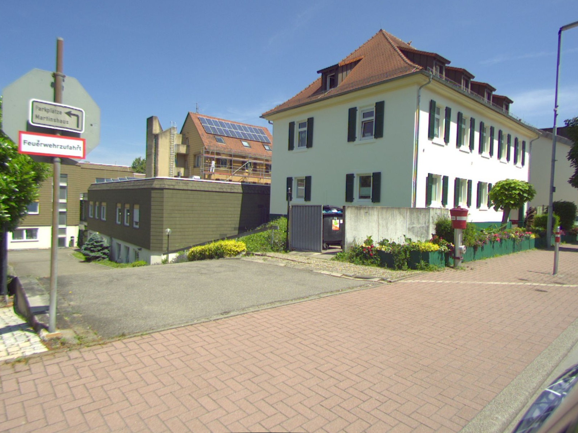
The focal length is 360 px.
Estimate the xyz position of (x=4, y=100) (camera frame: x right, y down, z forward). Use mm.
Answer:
(-2697, -1064, 3245)

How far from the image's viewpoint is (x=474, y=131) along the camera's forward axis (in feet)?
72.4

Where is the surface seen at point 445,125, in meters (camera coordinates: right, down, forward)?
(8.38, -4.74, 19.73)

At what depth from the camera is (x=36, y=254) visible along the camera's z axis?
33584 millimetres

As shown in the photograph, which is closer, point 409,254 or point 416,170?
point 409,254

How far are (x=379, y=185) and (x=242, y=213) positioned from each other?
36.2 feet

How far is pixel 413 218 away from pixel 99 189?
29081mm

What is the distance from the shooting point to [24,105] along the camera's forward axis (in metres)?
3.38

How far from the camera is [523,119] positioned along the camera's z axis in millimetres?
28884

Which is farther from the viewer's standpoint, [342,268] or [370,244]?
[370,244]

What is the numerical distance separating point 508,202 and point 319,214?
1190 cm

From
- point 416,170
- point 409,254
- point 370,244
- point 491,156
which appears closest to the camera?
point 409,254

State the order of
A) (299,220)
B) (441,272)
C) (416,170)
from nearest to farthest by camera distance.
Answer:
(441,272) → (299,220) → (416,170)

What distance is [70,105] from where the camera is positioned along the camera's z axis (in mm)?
3635

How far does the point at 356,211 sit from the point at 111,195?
81.5 feet

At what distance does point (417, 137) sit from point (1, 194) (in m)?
16.5

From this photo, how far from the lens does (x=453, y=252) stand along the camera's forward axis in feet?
28.9

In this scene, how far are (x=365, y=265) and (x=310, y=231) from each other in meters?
2.90

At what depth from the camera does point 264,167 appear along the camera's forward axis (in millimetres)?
49963

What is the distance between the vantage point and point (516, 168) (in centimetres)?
2736

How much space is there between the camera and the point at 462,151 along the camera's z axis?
69.9ft

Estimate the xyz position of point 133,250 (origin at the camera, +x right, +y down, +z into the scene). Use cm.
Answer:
(-1117, 239, 2521)

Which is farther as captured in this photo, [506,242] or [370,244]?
[506,242]
